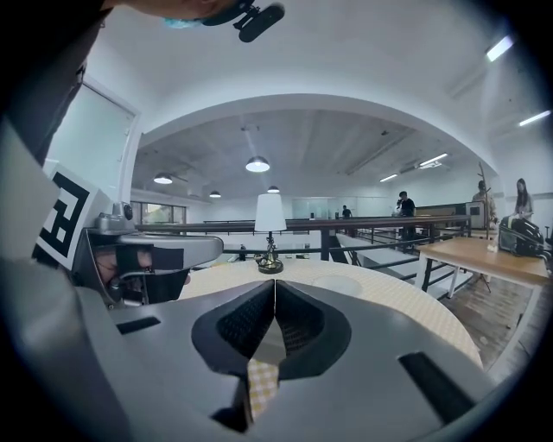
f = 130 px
From the camera's point of view, is the spot at pixel (265, 164) more than 300 centimetres away? Return JSON.
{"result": false}
Give the depth of the spot at pixel (198, 291) relative to the camera. (Unit: centimeters) Return JSON.
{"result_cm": 40.0}
Tell me how far it is between the spot at pixel (214, 104) and the spot at pixel (198, 291). (Unit: centimeters) Return JSON.
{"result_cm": 151.1}
Distance from the spot at pixel (329, 262) to the spot at pixel (342, 224) (centimeters)? Return JSON.
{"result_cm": 35.7}
